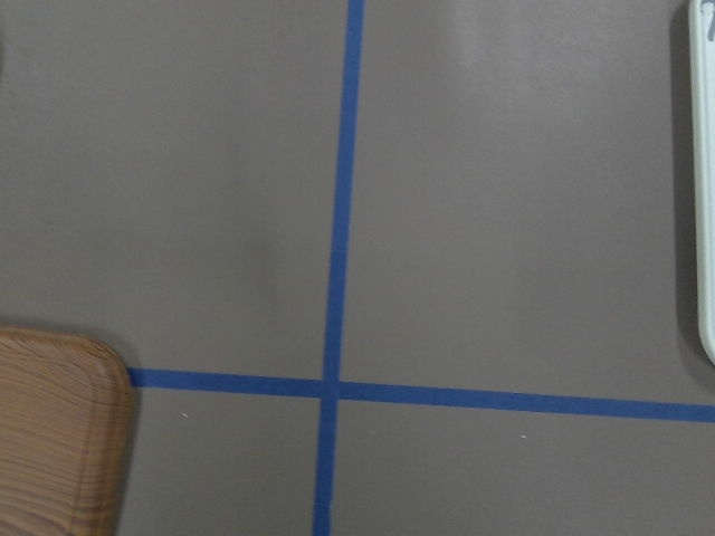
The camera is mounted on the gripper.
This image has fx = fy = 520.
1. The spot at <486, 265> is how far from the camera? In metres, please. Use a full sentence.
The spot at <486, 265> has a depth from the camera of 0.310 m.
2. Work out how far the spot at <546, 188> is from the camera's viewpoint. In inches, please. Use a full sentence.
The distance from the camera to the spot at <546, 188> is 12.6 in.
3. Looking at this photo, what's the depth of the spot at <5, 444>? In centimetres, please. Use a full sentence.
From the lens, the spot at <5, 444> is about 26.5 cm away.
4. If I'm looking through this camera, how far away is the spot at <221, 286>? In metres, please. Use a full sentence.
The camera is separated from the spot at <221, 286> by 0.296 m.
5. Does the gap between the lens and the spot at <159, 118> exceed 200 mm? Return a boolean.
true
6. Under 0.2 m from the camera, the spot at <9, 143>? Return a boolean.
false
